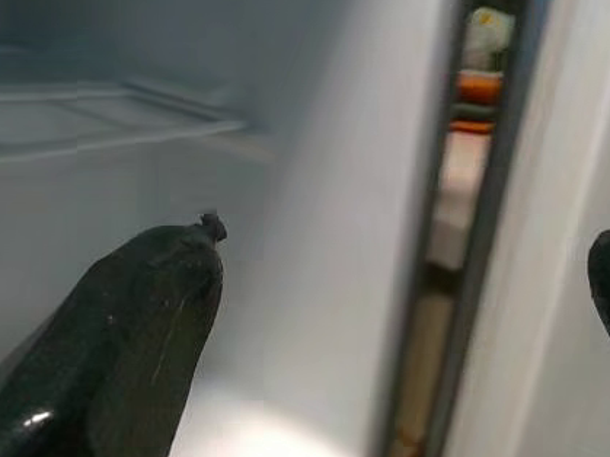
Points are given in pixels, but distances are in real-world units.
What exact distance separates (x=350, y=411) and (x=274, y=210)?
0.123 m

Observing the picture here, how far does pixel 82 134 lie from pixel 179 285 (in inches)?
8.33

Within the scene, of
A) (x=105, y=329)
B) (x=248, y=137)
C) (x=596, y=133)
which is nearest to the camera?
(x=105, y=329)

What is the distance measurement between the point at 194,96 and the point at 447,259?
17.5cm

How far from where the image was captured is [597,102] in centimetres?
23.1

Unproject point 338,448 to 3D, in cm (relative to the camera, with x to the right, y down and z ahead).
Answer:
(2.0, 12.9, 35.5)

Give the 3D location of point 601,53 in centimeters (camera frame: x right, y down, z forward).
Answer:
(12.0, -7.1, 22.5)

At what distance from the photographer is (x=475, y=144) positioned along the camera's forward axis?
27.2cm

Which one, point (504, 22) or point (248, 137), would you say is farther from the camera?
point (248, 137)

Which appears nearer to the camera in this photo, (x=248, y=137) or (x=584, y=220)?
(x=584, y=220)

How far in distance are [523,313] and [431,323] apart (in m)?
0.054

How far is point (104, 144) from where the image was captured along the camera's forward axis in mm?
263

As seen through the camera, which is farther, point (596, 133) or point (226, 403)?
point (226, 403)

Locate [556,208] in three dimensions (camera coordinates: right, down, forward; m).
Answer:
(0.111, -0.008, 0.251)

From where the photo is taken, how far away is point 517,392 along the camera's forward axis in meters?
0.286

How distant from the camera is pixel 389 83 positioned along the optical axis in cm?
27.9

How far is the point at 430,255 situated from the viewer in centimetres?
29.7

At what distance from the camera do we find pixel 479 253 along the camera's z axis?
0.910 ft

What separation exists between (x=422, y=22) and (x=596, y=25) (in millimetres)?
75

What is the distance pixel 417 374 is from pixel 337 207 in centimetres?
10.3

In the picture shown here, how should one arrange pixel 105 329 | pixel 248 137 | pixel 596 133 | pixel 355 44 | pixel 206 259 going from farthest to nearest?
1. pixel 248 137
2. pixel 355 44
3. pixel 596 133
4. pixel 206 259
5. pixel 105 329

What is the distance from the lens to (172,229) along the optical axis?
0.095m

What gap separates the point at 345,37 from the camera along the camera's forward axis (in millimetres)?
286
